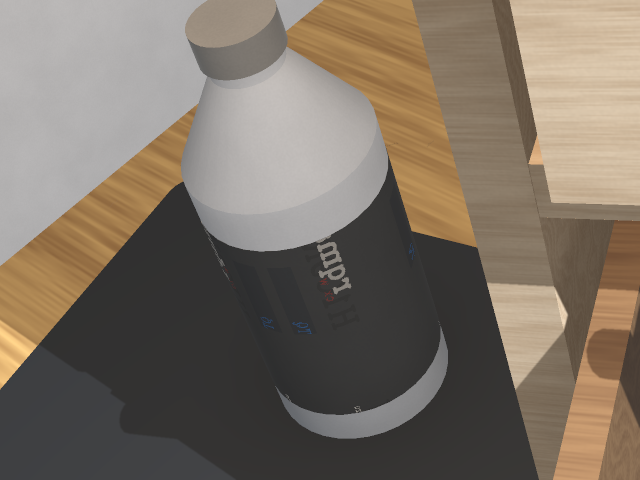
distance from camera to pixel (402, 168) (cm)	63.6
distance from camera to the bottle seen at (309, 227) (cm)	45.4
distance from camera to pixel (150, 172) (cm)	68.3
distance from camera to pixel (91, 333) (cm)	60.9
distance from camera to pixel (367, 295) (cm)	48.2
distance from camera to pixel (625, 323) (cm)	27.3
measured distance pixel (91, 333) to the bottle seen at (309, 227) (cm)	18.8
proximity winner pixel (260, 118) vs pixel (314, 402)	pixel (260, 118)
